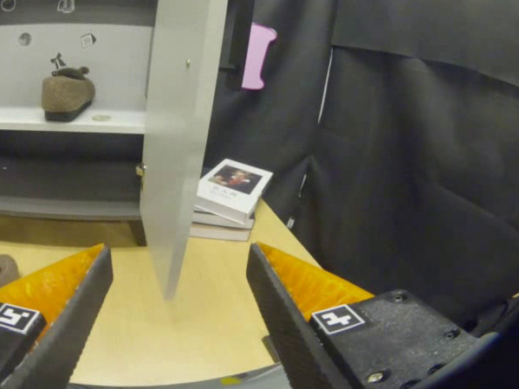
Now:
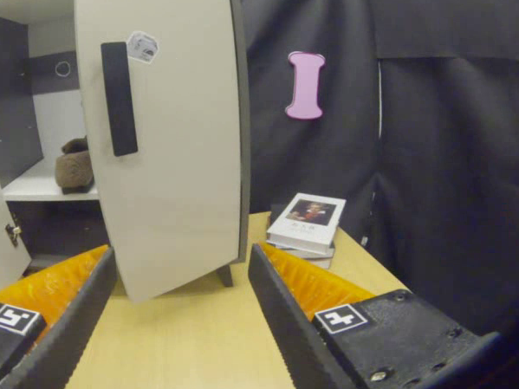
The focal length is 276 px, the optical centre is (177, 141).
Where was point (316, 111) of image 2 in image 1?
[259, 83]
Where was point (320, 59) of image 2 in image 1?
[272, 34]
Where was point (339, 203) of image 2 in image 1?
[265, 175]
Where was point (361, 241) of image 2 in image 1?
[287, 221]
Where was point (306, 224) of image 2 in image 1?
[227, 190]
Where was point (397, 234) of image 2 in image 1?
[323, 219]
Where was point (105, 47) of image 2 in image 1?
moved
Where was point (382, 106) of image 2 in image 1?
[327, 91]
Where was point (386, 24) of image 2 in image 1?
[349, 14]
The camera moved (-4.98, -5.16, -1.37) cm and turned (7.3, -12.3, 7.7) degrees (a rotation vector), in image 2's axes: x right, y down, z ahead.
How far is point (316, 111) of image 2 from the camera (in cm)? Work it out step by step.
Same point in image 1: (259, 83)
Lens distortion: too large to triangulate
Estimated depth: about 100.9 cm
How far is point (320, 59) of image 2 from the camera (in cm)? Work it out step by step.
Same point in image 1: (272, 34)
Lens distortion: too large to triangulate
Estimated depth: about 96.0 cm
